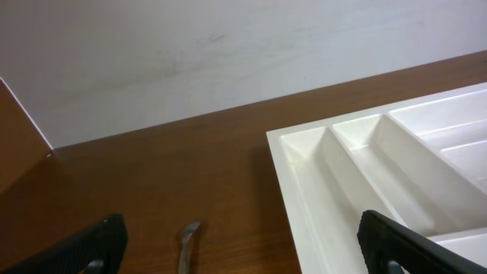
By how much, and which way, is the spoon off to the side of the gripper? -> left: 6.9 centimetres
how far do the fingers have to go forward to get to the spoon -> 16.2 centimetres
